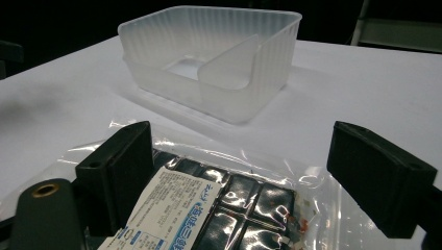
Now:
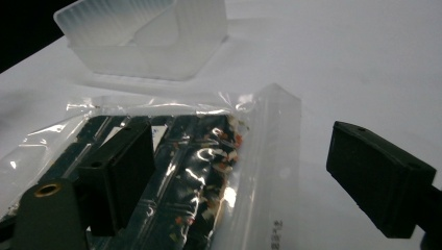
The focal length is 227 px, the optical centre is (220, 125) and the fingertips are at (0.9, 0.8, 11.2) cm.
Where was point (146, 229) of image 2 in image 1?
out of view
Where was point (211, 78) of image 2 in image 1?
[267, 131]
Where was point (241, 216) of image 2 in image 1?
out of view
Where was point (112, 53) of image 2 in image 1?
[167, 78]
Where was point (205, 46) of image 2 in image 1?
[267, 93]
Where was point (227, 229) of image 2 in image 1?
out of view
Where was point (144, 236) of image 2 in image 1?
out of view
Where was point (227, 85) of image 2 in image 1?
[286, 146]
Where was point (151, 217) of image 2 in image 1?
out of view
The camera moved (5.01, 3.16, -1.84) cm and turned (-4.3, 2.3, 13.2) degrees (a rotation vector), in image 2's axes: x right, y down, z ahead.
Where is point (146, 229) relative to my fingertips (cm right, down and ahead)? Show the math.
Same point in image 1: out of view, so can't triangulate
Estimated depth ≈ 13.6 cm
Right of the camera = (x - centre x) * depth / focal length = (146 - 220) * 13.6 / 227 = -4.4 cm
Down from the camera = (y - centre y) * depth / focal length = (229 - 125) * 13.6 / 227 = 6.2 cm
From the fingertips = (right, down, depth) - fingertips = (-4.4, 6.2, 13.6) - (0.9, 0.8, 11.2) = (-5.3, 5.4, 2.4) cm
Between the fingers? no
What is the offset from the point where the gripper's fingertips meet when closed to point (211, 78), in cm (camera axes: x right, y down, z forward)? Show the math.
Same point in image 1: (267, 131)
Lens distortion: small
Corrected for the turn = (267, 131) rotated by (4.3, -2.3, -13.2) degrees = (256, 104)
Disparity in x = 256 - 211 = 45 px
Pixels from centre = 256 - 220 = 36 px
Depth = (focal length * move right - pixels from centre * move ahead) / disparity = (227 * 5.01 - 36 * (-1.84)) / 45 = (1137.27 - (-66.24)) / 45 = 1203.51 / 45 = 26.7 cm
Right of the camera = (x - centre x) * depth / focal length = (211 - 220) * 26.7 / 227 = -1.1 cm
Down from the camera = (y - centre y) * depth / focal length = (78 - 125) * 26.7 / 227 = -5.5 cm
From the fingertips = (right, down, depth) - fingertips = (-1.1, -5.5, 26.7) - (0.9, 0.8, 11.2) = (-2.0, -6.3, 15.5) cm
Between the fingers? no
